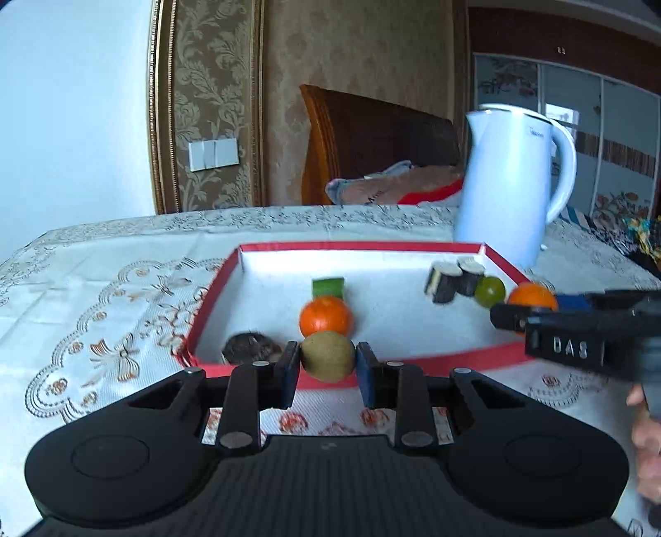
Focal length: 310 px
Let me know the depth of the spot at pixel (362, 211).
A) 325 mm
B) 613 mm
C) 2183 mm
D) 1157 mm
B
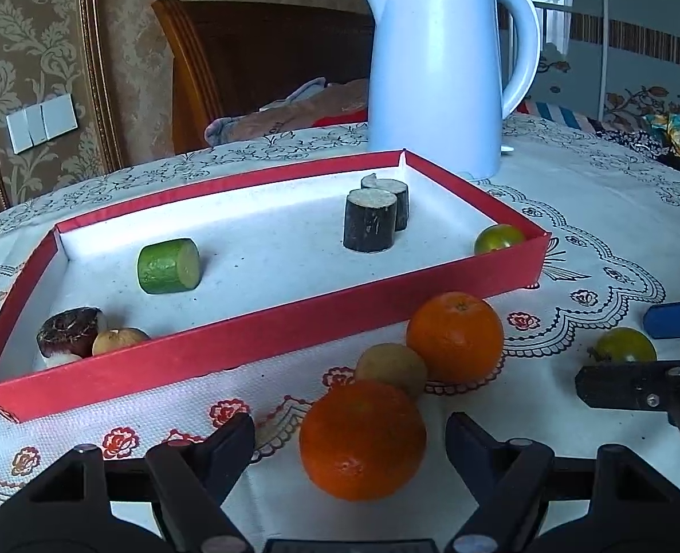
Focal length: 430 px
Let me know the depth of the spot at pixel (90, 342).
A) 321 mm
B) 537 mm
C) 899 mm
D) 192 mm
D
